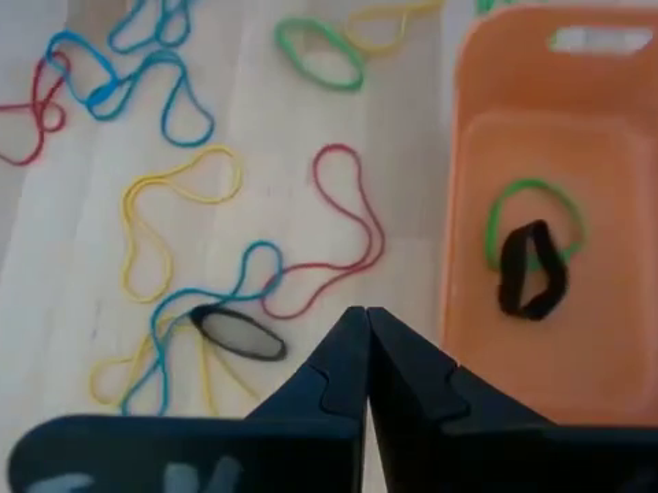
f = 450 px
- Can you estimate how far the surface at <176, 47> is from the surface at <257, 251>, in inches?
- Somewhere around 6.6 in.
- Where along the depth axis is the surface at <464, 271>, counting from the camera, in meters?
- Roughly 0.264 m.
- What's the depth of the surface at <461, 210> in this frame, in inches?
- Estimated at 10.8 in.
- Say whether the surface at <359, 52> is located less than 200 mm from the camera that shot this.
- No
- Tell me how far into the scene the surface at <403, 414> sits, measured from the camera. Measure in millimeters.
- 72 mm.
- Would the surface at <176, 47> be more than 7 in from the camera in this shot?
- Yes
